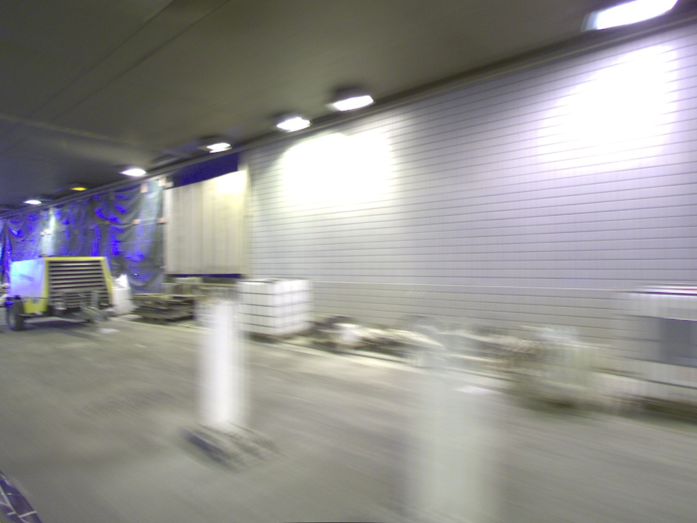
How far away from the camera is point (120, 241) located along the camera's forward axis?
1472 centimetres

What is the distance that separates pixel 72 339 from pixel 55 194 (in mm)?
11916

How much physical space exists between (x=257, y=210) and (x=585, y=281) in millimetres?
7132

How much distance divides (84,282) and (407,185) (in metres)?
7.92

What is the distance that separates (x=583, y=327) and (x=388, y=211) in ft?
11.9

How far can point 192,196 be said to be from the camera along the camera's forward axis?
39.6 feet

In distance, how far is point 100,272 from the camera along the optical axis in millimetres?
10512

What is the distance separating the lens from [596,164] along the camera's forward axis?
231 inches

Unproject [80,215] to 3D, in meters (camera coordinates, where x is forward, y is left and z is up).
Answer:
(16.97, 10.63, 1.76)

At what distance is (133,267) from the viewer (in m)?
14.0

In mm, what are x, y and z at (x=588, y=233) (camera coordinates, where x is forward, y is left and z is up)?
(5939, -3232, 366)

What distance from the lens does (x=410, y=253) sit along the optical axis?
7.76 meters

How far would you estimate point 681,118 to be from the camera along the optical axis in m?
5.31

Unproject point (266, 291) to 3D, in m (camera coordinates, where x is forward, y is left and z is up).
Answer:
(8.21, 1.56, -0.55)

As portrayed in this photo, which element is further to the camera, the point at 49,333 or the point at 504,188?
the point at 49,333

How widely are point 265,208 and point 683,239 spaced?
306 inches

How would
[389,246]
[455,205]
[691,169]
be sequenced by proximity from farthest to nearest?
[389,246] → [455,205] → [691,169]

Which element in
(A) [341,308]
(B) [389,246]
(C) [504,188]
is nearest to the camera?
(C) [504,188]

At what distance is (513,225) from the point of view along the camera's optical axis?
654 cm

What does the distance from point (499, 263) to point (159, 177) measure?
1073 centimetres

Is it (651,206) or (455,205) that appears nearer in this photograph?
(651,206)

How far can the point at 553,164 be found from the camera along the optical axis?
625 centimetres
